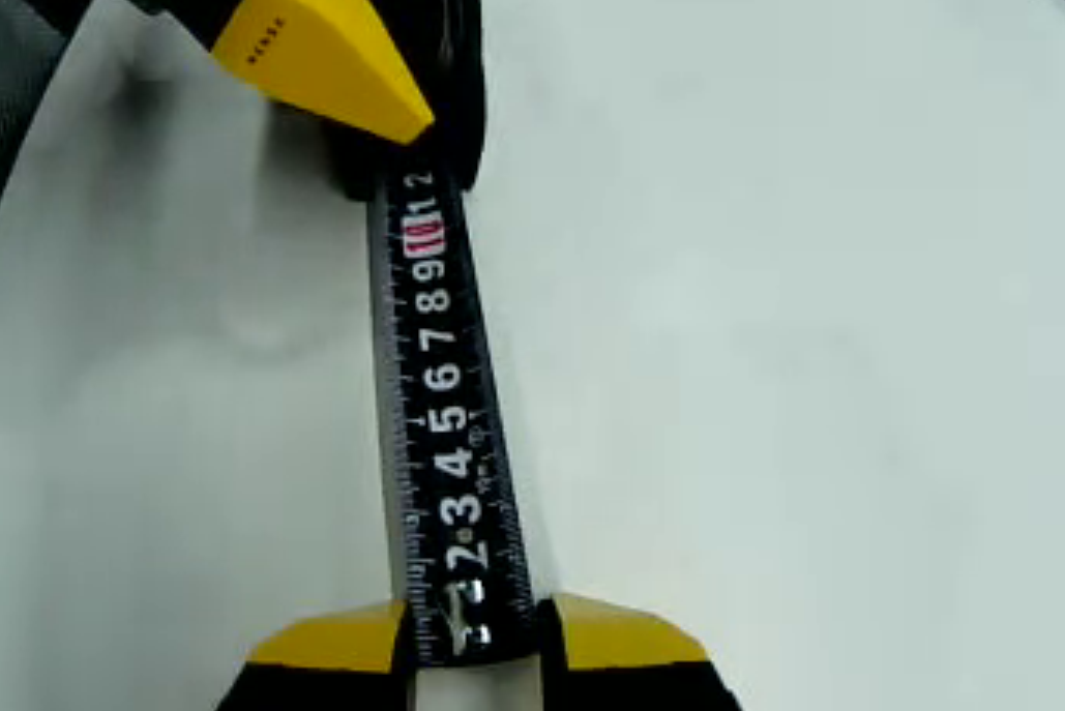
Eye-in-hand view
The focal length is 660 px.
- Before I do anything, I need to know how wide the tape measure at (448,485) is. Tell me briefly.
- The real-world width of the tape measure at (448,485) is close to 2.4 cm.
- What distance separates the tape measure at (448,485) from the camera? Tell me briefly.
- From where the picture was taken, the tape measure at (448,485) is about 12.6 cm away.
